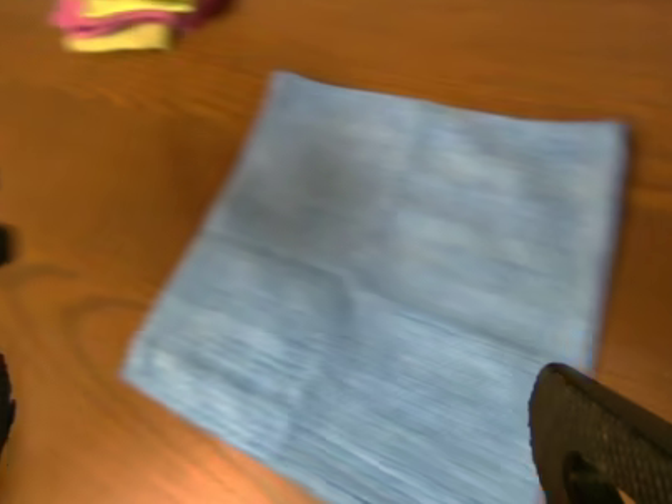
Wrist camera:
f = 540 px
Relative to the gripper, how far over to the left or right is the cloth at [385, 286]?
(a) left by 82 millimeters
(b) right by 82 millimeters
b
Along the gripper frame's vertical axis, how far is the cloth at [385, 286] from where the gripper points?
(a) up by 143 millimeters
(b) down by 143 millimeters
b
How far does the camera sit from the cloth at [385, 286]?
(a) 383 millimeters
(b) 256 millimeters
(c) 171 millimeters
a
